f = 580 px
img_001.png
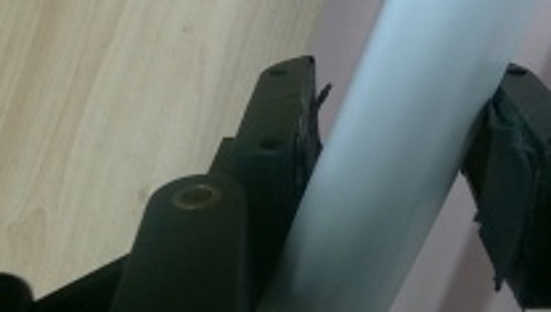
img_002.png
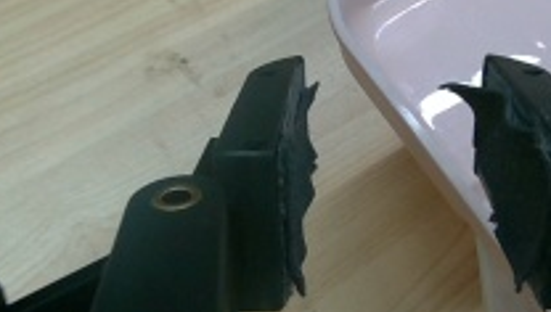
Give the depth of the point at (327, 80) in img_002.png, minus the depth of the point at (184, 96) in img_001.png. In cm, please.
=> -9 cm.
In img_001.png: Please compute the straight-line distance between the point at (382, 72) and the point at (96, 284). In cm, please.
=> ~5 cm.
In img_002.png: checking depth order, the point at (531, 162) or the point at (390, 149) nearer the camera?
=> The point at (531, 162).
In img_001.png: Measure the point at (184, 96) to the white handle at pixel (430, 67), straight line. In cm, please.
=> ~28 cm.
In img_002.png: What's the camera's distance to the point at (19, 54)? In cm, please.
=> ~25 cm.
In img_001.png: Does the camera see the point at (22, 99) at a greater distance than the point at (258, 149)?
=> Yes.
